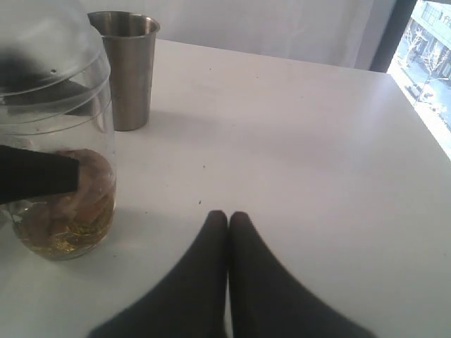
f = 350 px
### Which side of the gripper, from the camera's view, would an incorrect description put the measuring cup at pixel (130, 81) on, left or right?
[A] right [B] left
A

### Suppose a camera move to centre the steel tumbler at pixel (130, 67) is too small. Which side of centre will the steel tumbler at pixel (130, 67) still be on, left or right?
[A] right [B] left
B

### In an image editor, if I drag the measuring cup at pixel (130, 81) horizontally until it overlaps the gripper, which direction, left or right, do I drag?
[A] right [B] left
A

